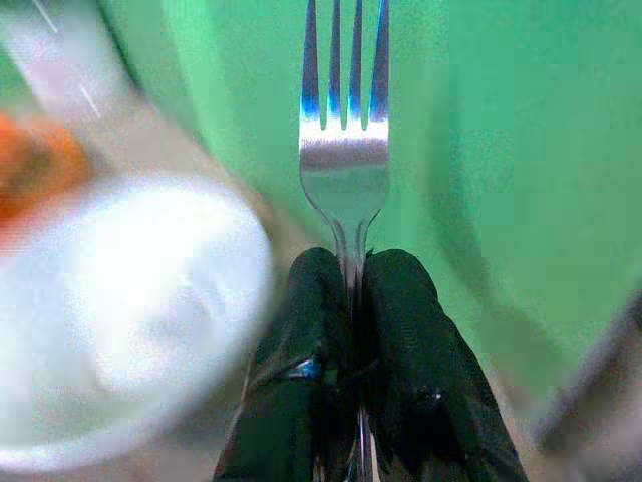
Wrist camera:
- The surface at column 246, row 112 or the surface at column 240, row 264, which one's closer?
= surface at column 240, row 264
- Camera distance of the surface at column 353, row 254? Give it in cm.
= 9.8
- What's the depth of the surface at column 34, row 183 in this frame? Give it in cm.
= 32.0
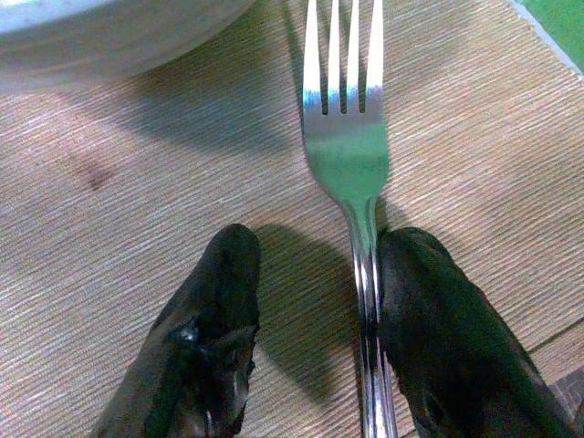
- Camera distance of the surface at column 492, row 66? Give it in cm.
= 11.8
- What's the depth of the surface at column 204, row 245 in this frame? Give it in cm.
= 10.1
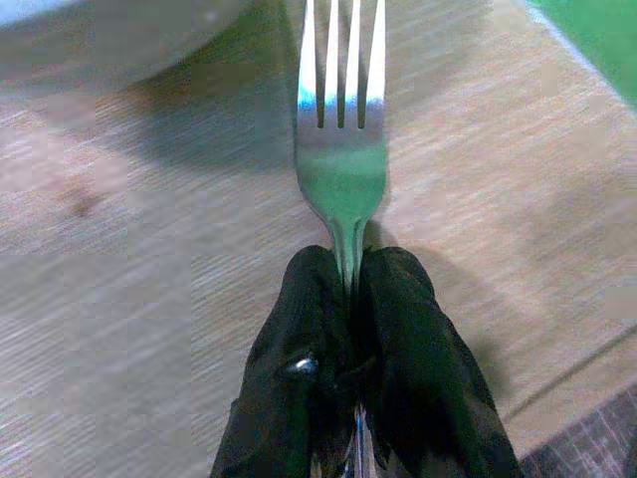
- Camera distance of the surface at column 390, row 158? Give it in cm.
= 11.0
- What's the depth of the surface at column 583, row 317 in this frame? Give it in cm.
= 10.1
